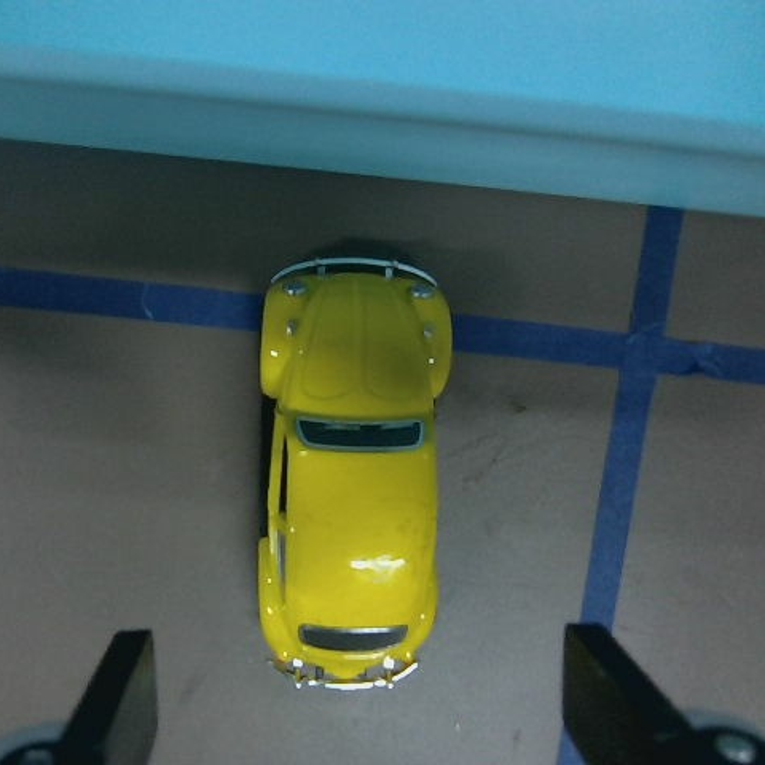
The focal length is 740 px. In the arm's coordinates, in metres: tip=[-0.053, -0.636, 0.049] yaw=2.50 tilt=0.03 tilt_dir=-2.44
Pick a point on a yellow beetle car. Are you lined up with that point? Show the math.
Yellow beetle car: pixel (354, 327)
Going straight down, the gripper lands at: (351, 627)
Offset right in the picture ≈ 0.003 m
Offset up in the picture ≈ 0.071 m
Picture right, in the arm's axes = (cos(yaw), sin(yaw)) = (cos(2.50), sin(2.50)) = (-0.801, 0.598)
Picture up, in the arm's axes = (-sin(yaw), cos(yaw)) = (-0.598, -0.801)
Move = offset right × picture right + offset up × picture up = 0.003 × (-0.801, 0.598) + 0.071 × (-0.598, -0.801) = (-0.045, -0.055) m
New position = tip + move = (-0.053, -0.636) + (-0.045, -0.055) = (-0.098, -0.691) m
Distance to move = √((-0.045)² + (-0.055)²) = 0.071 m
Lined up (within 0.02 m)? 0.071 ≥ 0.02, so no
